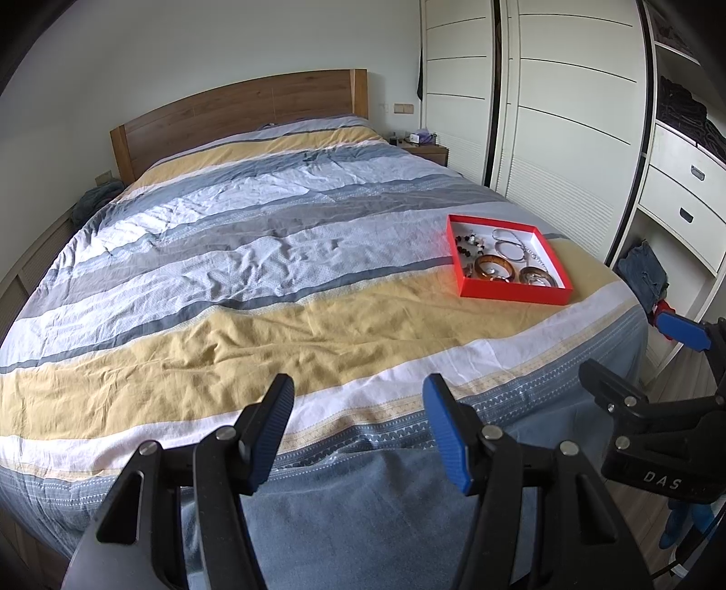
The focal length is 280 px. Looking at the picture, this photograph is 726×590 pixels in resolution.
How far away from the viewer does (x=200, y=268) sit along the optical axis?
0.47 m

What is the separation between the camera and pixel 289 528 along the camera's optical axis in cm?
15.4

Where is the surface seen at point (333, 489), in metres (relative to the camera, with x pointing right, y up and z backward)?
(-0.021, -0.149, -0.190)

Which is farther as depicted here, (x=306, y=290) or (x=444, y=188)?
(x=444, y=188)

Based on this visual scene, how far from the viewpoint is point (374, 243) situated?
511 millimetres

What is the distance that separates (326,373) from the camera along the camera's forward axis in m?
0.31

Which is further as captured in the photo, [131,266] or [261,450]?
[131,266]

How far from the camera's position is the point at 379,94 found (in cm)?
165.5

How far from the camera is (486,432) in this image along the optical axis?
2.93 inches

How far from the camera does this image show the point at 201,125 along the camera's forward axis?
4.366 feet

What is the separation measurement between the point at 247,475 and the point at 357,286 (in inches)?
14.47

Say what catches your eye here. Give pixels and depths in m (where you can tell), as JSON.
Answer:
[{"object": "amber bangle", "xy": [492, 258]}, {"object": "red box", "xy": [513, 296], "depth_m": 0.385}, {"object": "dark bead bracelet", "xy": [470, 243]}]

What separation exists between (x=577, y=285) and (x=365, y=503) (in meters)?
0.51

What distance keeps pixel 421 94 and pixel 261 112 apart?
48.92 inches

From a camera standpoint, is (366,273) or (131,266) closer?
(366,273)

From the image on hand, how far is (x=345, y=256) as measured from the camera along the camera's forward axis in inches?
18.83

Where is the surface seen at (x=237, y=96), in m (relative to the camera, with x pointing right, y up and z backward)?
(-0.791, 1.357, -1.307)

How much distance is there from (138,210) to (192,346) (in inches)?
39.50
